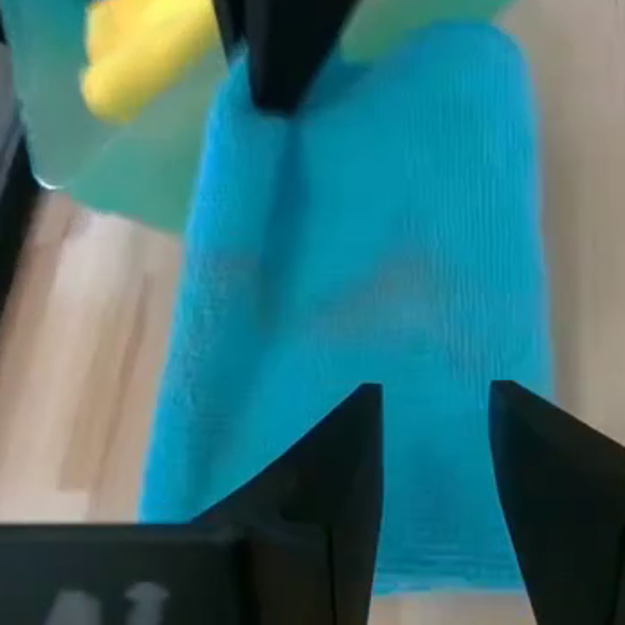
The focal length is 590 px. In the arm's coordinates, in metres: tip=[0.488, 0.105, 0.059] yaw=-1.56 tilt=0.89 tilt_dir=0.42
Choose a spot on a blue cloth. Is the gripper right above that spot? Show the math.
Blue cloth: pixel (362, 280)
Going straight down, the gripper lands at: (464, 429)
Gap right in the picture ≈ -0.019 m
Gap up in the picture ≈ 0.035 m
Picture right, in the arm's axes = (cos(yaw), sin(yaw)) = (cos(-1.56), sin(-1.56)) = (0.011, -1.000)
Picture up, in the arm's axes = (-sin(yaw), cos(yaw)) = (1.000, 0.011)
Move = gap right × picture right + gap up × picture up = -0.019 × (0.011, -1.000) + 0.035 × (1.000, 0.011) = (0.035, 0.019) m
Goal = tip + move = (0.488, 0.105) + (0.035, 0.019) = (0.523, 0.124) m
Length of the move = √(0.035² + 0.019²) = 0.040 m
Lined up (within 0.02 m)? 0.040 ≥ 0.02, so no
